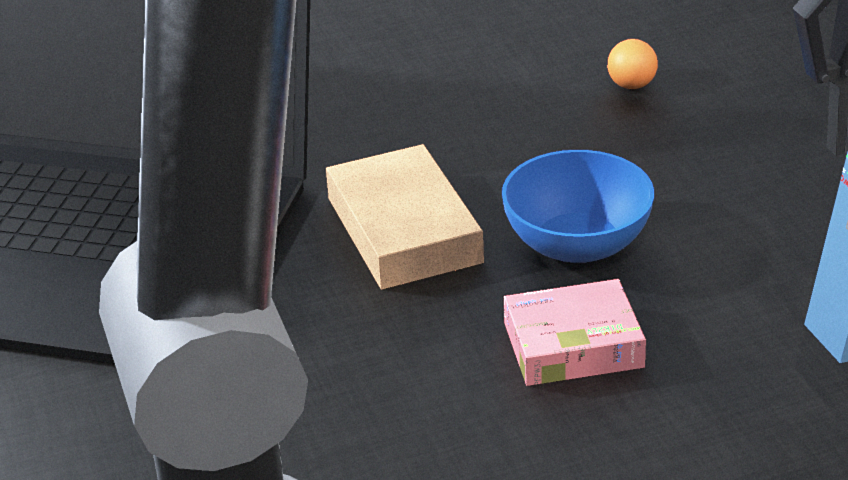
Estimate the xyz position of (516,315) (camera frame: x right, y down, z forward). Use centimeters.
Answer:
(6.5, 5.3, 124.0)

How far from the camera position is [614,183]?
1.36 meters

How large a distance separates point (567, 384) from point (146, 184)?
1.372 feet

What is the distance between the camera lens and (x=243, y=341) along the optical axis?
922 millimetres

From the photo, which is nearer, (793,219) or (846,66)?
(846,66)

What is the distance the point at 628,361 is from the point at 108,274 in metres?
0.40

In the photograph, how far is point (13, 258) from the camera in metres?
1.35

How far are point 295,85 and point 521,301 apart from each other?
0.28 meters

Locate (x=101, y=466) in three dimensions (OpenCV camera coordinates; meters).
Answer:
(-0.215, 0.151, 1.174)

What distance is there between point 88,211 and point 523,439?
426 millimetres

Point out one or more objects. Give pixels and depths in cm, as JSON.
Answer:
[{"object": "box", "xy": [574, 332], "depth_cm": 122.2}]

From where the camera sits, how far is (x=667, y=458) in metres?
1.15

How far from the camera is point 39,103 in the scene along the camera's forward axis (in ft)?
4.79

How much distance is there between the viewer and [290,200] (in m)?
1.40

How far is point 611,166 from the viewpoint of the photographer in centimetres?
136.3

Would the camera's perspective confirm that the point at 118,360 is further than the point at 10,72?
No

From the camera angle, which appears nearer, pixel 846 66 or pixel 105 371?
pixel 846 66

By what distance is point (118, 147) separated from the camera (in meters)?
1.45
